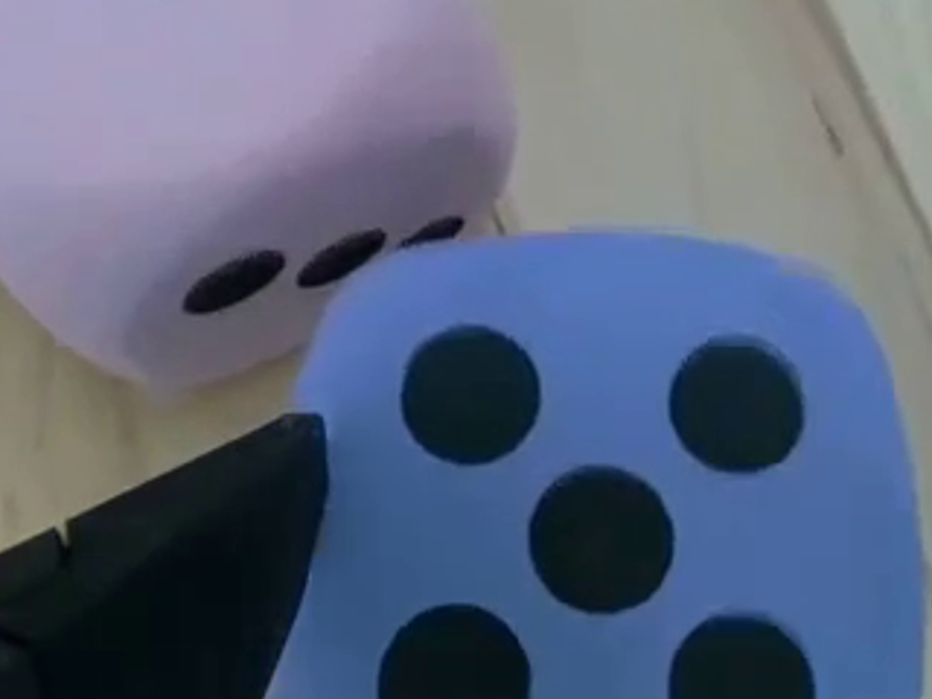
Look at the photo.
- TCP aim correction toward the purple die @ (610,633) (centimeters; count right and up as positive): (-0.6, -1.8)
- shift to point the fingers at the pink die @ (182,59) (centimeters; count right and up as positive): (-6.3, 4.0)
- fingers to the pink die @ (182,59) forward along the tool axis (centimeters): 3.2
